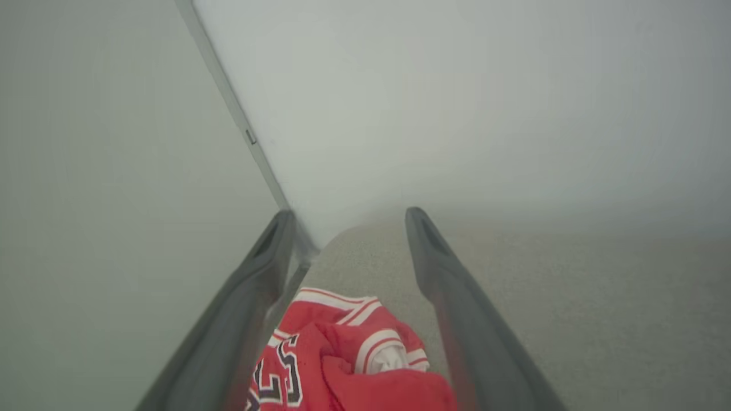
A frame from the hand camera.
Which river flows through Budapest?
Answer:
The Danube flows through Budapest.
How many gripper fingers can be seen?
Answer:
There are two gripper fingers in view.
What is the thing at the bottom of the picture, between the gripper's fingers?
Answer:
A red and white jersey
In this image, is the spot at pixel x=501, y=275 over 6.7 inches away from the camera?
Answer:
yes
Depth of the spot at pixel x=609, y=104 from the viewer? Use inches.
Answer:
14.8 inches
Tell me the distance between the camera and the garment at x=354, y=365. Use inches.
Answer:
9.6 inches
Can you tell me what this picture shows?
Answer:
Two dark gripper fingers reach toward a crumpled red sports jersey with white trim, lying on a grey surface beside pale walls.
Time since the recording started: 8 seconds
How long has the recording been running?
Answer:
8 seconds
